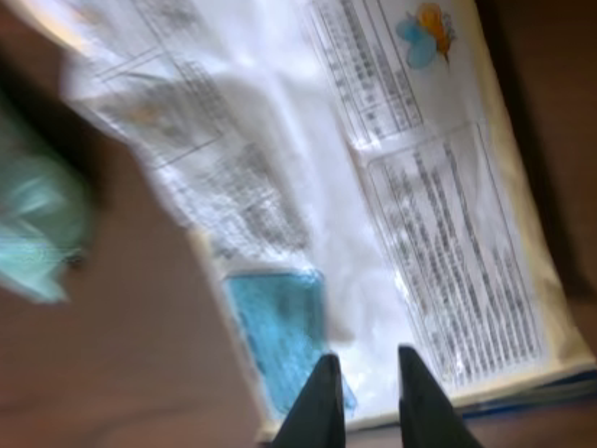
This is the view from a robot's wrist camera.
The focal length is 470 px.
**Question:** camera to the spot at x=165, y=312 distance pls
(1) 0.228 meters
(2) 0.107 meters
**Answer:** (1)

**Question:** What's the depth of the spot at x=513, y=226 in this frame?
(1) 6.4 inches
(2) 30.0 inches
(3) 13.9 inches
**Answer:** (1)

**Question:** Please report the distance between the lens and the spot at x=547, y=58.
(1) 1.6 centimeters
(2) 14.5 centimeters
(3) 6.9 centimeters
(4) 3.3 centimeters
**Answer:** (2)

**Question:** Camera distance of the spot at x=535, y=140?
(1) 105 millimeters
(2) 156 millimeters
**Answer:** (2)

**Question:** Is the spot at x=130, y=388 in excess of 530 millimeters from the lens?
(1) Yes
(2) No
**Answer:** (2)

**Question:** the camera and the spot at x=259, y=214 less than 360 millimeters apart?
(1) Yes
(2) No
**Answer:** (1)

